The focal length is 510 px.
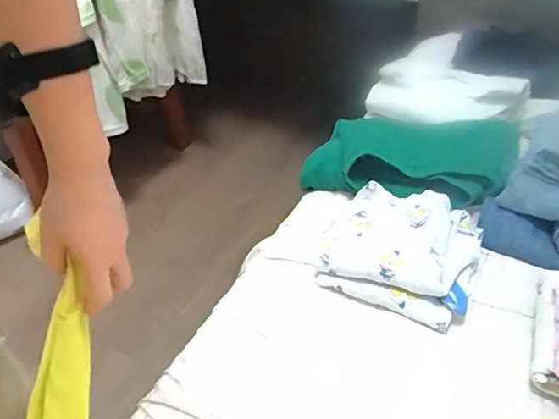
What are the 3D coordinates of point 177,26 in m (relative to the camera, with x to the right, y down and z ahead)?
(-0.280, -0.501, 1.392)

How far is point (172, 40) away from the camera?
4.595ft

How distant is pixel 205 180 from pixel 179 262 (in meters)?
0.378

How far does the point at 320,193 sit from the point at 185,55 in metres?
0.848

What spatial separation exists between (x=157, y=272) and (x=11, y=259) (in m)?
0.420

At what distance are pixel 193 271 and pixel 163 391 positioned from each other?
2.754 feet

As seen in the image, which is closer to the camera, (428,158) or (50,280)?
(428,158)

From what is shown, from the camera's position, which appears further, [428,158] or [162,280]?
[162,280]

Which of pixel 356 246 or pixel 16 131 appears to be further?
pixel 16 131

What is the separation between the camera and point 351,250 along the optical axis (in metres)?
0.609

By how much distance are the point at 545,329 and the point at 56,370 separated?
0.462 m

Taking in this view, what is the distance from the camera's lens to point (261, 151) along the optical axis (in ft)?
5.571

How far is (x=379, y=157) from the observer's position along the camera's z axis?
71.8 cm

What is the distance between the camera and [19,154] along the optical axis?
126.4cm

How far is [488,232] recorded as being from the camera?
2.144 ft

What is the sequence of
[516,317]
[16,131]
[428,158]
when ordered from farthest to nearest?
[16,131] → [428,158] → [516,317]

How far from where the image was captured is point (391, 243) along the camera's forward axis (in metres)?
0.597

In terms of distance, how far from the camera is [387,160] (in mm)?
713

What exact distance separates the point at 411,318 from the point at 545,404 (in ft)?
0.482

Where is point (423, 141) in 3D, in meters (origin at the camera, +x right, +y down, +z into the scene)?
(0.214, -0.101, 0.764)

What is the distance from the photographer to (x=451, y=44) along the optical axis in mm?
1057

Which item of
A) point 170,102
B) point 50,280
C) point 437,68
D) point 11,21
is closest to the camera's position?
point 11,21

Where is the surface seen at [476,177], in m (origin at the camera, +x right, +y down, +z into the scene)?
(0.258, -0.042, 0.671)
